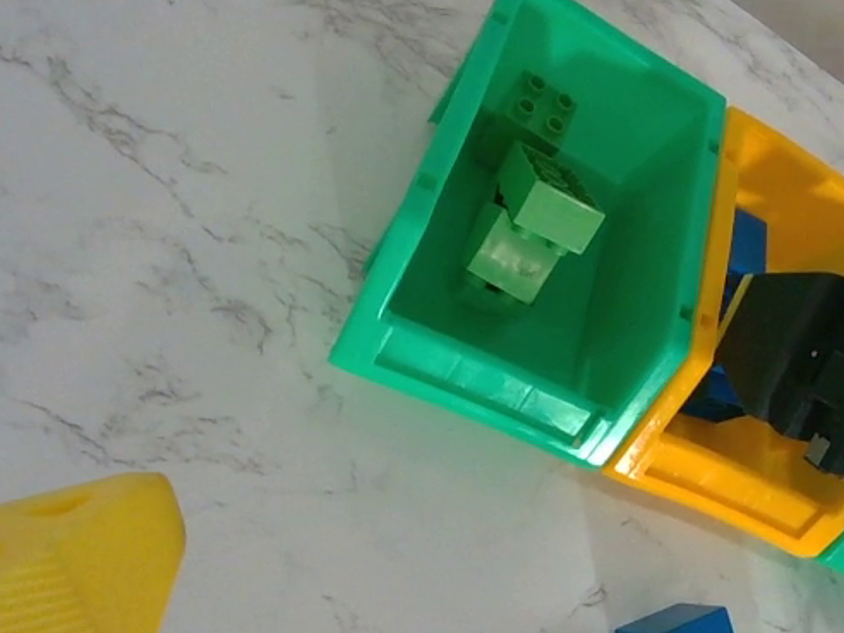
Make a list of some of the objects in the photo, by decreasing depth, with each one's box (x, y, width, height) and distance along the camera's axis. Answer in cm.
1. green toy block: [473, 70, 103, 98]; 31.1 cm
2. green toy block: [467, 202, 94, 102]; 27.2 cm
3. green toy block: [497, 142, 107, 112]; 25.3 cm

